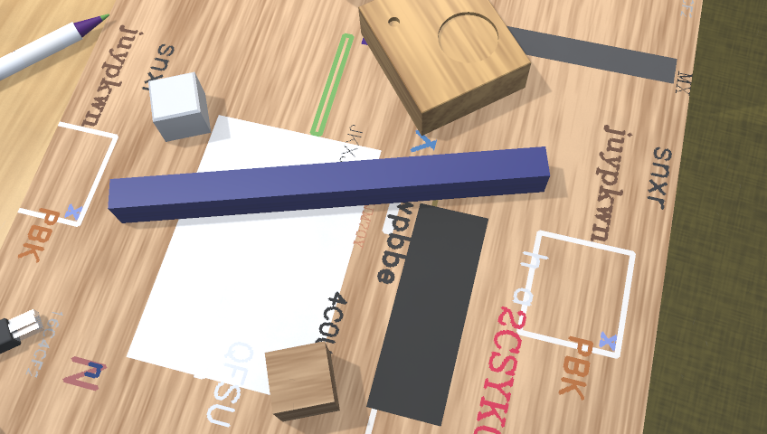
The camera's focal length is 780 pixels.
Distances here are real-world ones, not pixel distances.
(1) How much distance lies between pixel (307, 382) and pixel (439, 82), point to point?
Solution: 189 mm
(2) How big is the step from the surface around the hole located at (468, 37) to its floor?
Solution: 3 mm
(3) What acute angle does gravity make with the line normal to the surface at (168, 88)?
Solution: 0 degrees
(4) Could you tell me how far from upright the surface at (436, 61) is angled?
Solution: 90 degrees
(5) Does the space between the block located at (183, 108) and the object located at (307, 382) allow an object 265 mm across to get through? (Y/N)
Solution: N
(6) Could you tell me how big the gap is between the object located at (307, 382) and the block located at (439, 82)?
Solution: 144 mm
